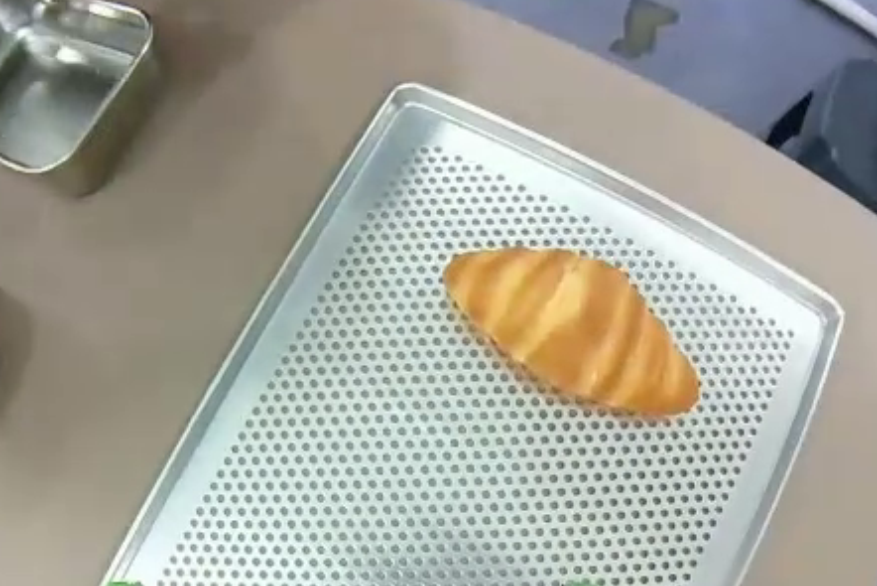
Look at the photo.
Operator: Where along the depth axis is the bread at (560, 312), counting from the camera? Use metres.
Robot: 0.335 metres
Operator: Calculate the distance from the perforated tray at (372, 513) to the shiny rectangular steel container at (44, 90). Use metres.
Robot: 0.381 metres
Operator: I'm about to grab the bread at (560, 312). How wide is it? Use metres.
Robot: 0.067 metres
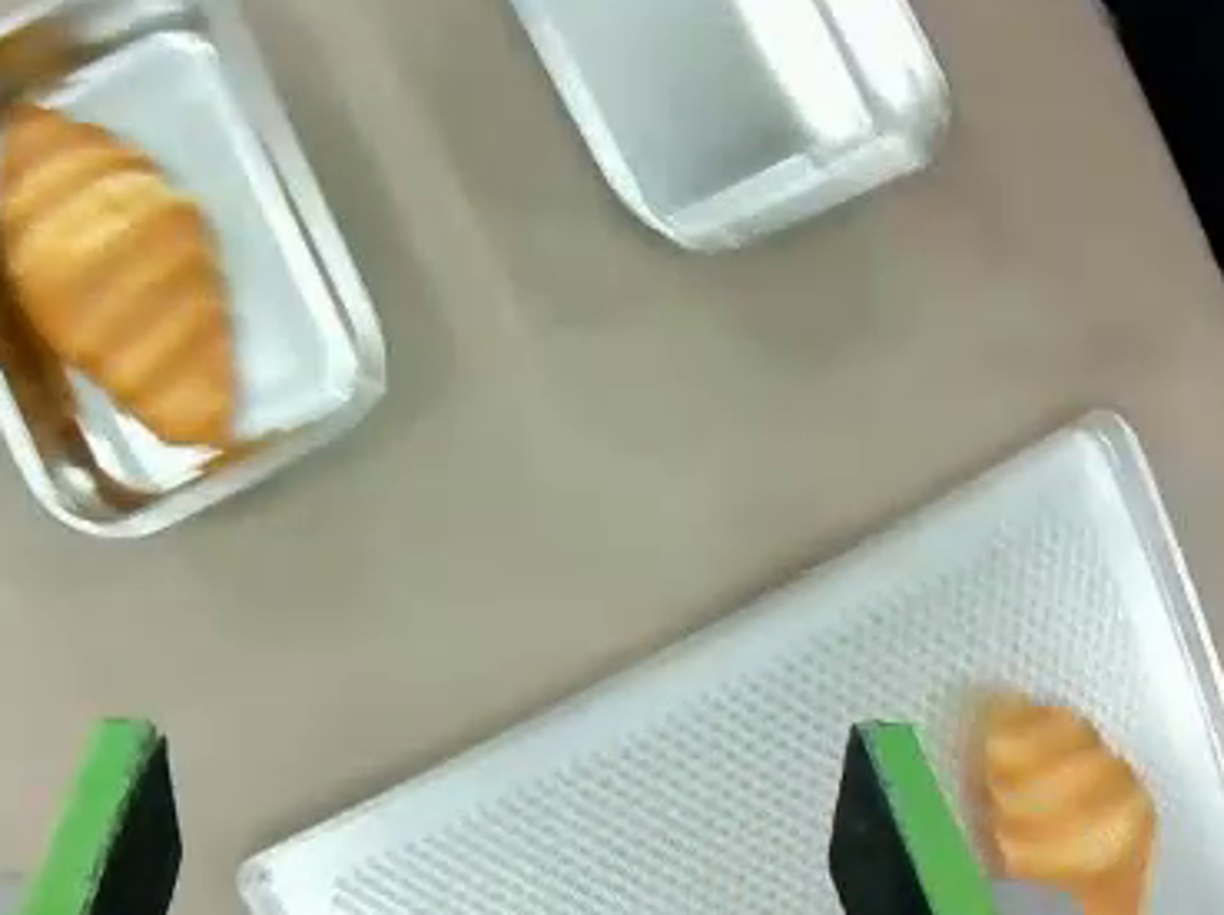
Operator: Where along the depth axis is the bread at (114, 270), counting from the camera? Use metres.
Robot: 0.400 metres
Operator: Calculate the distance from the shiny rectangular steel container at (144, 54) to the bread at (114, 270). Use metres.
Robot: 0.098 metres
